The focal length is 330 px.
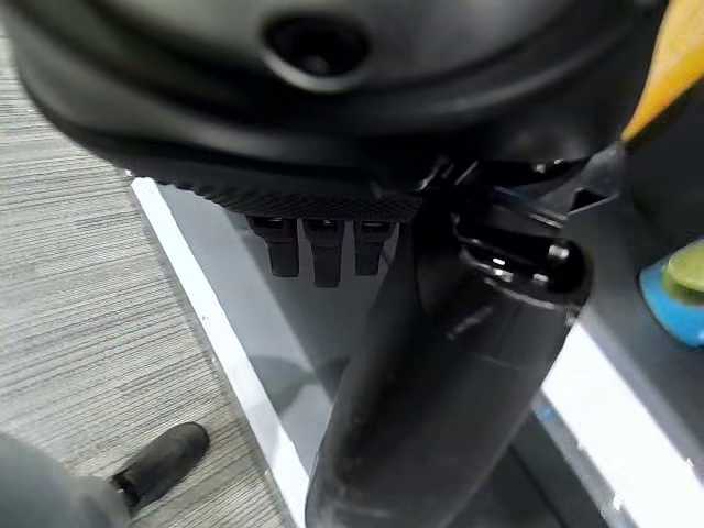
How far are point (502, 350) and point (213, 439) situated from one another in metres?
0.605

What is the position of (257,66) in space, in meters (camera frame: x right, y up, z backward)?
(-0.016, 0.030, -0.048)

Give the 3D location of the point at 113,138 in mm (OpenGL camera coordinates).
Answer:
(-42, 23, -55)

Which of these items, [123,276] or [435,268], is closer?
[435,268]

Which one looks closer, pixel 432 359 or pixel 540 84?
pixel 540 84

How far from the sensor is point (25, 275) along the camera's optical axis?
53.4cm

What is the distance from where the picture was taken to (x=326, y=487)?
10.2 centimetres

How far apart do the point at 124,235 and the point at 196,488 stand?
1.496ft

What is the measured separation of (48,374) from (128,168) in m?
0.634

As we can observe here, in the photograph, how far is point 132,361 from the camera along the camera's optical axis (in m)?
0.541

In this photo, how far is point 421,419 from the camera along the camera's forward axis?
0.246 ft

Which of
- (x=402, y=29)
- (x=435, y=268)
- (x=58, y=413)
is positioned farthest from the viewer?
(x=58, y=413)

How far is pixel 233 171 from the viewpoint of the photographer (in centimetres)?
6.3

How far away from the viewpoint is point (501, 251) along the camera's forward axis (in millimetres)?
62

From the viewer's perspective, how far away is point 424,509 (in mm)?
87

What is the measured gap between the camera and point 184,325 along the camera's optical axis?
0.594m

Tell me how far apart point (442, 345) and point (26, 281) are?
732 mm

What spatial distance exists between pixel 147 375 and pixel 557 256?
0.641 meters

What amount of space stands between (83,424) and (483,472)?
62.6 centimetres

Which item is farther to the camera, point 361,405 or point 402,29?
point 361,405

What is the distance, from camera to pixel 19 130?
622 millimetres

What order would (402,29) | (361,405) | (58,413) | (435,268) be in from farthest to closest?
(58,413), (361,405), (435,268), (402,29)

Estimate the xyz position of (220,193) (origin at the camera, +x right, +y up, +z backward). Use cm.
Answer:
(-3.1, 1.8, -7.1)
